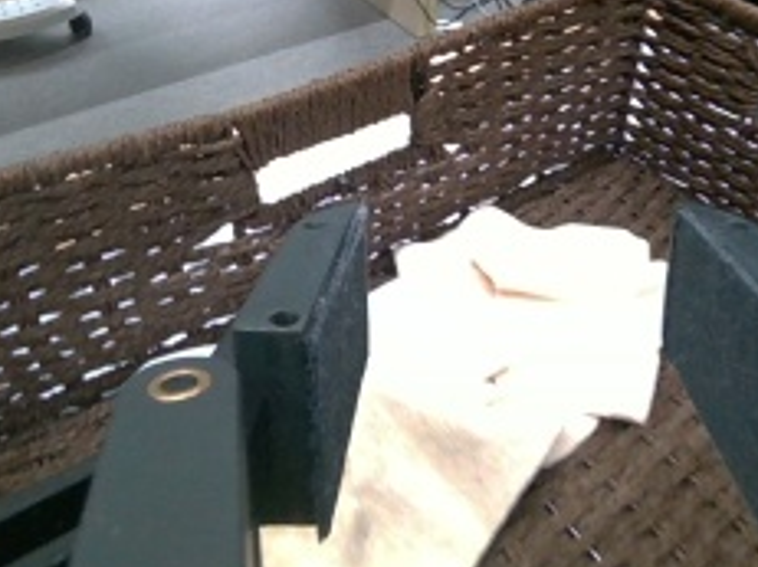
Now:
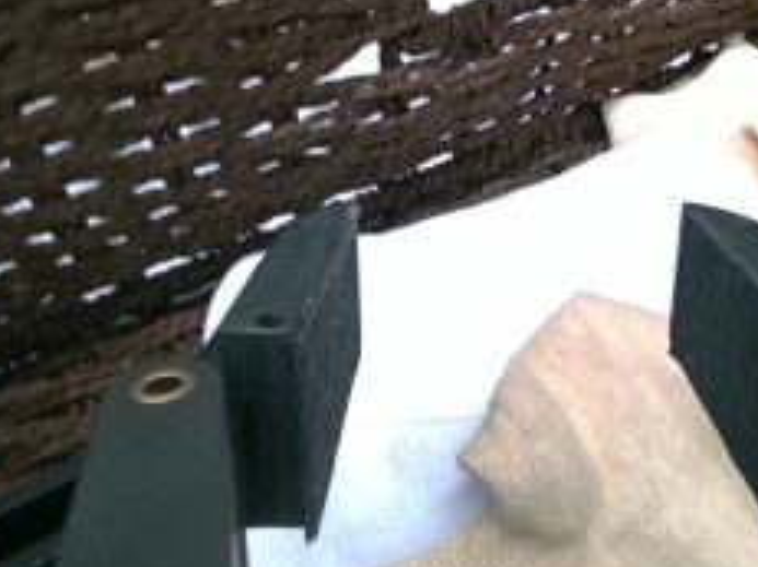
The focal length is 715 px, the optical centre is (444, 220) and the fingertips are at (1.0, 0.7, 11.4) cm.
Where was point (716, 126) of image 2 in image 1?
[462, 260]
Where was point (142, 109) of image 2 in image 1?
[88, 269]
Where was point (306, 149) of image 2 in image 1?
[189, 288]
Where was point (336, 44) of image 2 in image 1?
[204, 226]
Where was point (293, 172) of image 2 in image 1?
[181, 303]
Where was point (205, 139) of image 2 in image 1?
[125, 285]
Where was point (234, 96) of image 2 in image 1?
[143, 259]
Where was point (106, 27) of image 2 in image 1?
[71, 226]
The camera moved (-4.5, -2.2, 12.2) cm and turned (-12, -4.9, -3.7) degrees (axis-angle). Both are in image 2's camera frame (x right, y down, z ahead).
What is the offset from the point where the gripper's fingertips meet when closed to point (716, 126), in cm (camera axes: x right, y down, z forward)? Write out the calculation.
Match in image 1: (462, 260)
Lens distortion: small
With the camera's turn undone = (462, 260) rotated by (12, 4.9, 3.7) degrees = (526, 112)
Disparity in x = 526 − 716 = -190 px
Pixels from centre = 526 − 444 = 82 px
Depth = (focal length × move right − pixels from centre × move ahead) / disparity = (715 × (-4.5) − 82 × 12.2) / (-190) = (-3217.5 − 1000.4) / (-190) = -4217.9 / (-190) = 22.2 cm
Right of the camera = (x − centre x) × depth / focal length = (716 − 444) × 22.2 / 715 = 8.4 cm
Down from the camera = (y − centre y) × depth / focal length = (126 − 220) × 22.2 / 715 = -2.9 cm
From the fingertips = (right, down, depth) − fingertips = (8.4, -2.9, 22.2) − (1.0, 0.7, 11.4) = (7.4, -3.6, 10.8) cm
Between the fingers? no
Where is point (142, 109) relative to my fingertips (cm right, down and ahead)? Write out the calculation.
Match in image 1: (88, 269)
Lens distortion: small, but the point shifts too little to triangulate reliably
Depth ≈ 15.5 cm
Right of the camera = (x − centre x) × depth / focal length = (142 − 444) × 15.5 / 715 = -6.5 cm
Down from the camera = (y − centre y) × depth / focal length = (109 − 220) × 15.5 / 715 = -2.4 cm
From the fingertips = (right, down, depth) − fingertips = (-6.5, -2.4, 15.5) − (1.0, 0.7, 11.4) = (-7.5, -3.1, 4.1) cm
Between the fingers? no
